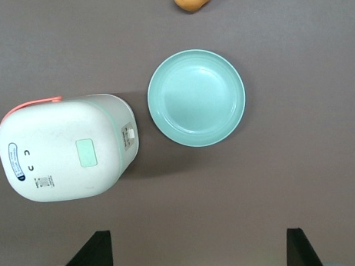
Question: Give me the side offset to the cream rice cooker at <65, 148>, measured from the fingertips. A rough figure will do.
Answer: left: 23 centimeters

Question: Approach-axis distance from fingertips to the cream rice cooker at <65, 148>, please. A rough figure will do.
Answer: 30 centimeters

